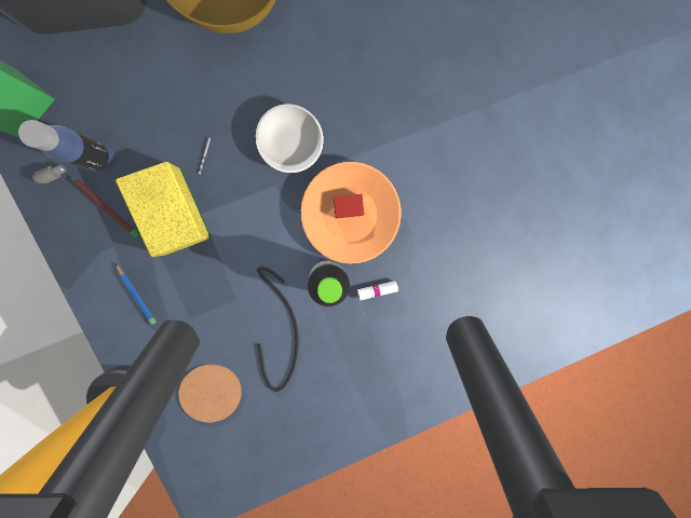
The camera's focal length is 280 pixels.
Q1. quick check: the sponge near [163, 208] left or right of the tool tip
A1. Left, I think.

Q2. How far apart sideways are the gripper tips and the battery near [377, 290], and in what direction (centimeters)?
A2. Estimate: 6 cm right.

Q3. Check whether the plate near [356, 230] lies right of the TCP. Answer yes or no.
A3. yes

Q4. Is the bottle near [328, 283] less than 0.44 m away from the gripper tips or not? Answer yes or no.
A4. yes

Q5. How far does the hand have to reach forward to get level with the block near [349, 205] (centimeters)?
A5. Approximately 33 cm.

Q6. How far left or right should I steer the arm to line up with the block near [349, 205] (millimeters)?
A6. Maybe 16 mm right.

